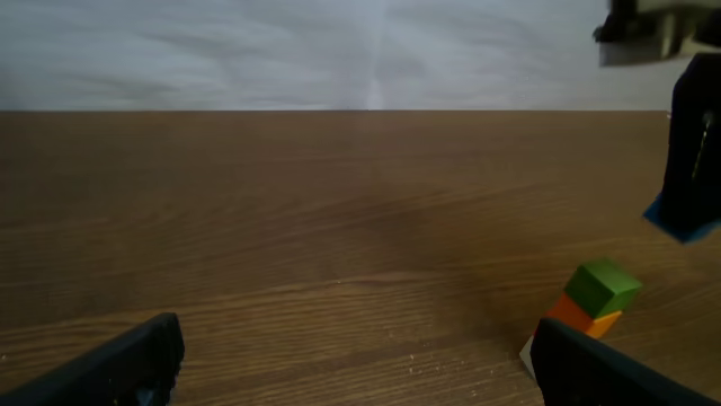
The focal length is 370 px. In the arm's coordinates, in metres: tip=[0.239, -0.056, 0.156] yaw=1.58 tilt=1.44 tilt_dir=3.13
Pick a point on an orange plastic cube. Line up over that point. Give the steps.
Orange plastic cube: pixel (567, 311)
Spot straight below the gripper: below the image
Offset right in the image ≈ 0.158 m
Offset up in the image ≈ 0.117 m
Image right, in the arm's axes = (cos(yaw), sin(yaw)) = (cos(1.58), sin(1.58)) = (-0.009, 1.000)
Image up, in the arm's axes = (-sin(yaw), cos(yaw)) = (-1.000, -0.009)
Move = offset right * image right + offset up * image up = 0.158 * (-0.009, 1.000) + 0.117 * (-1.000, -0.009) = (-0.118, 0.157) m
Target = tip + move = (0.239, -0.056) + (-0.118, 0.157) = (0.121, 0.101) m
Length of the move = sqrt((-0.118)^2 + 0.157^2) = 0.196 m
Already lined up (within 0.02 m)? 0.196 >= 0.02, so no
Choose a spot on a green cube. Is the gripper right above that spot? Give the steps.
Green cube: pixel (602, 288)
Spot straight below the gripper: below the image
Offset right in the image ≈ 0.160 m
Offset up in the image ≈ 0.108 m
Image right, in the arm's axes = (cos(yaw), sin(yaw)) = (cos(1.58), sin(1.58)) = (-0.009, 1.000)
Image up, in the arm's axes = (-sin(yaw), cos(yaw)) = (-1.000, -0.009)
Move = offset right * image right + offset up * image up = 0.160 * (-0.009, 1.000) + 0.108 * (-1.000, -0.009) = (-0.109, 0.159) m
Target = tip + move = (0.239, -0.056) + (-0.109, 0.159) = (0.130, 0.103) m
Length of the move = sqrt((-0.109)^2 + 0.159^2) = 0.193 m
Lined up (within 0.02 m)? 0.193 >= 0.02, so no
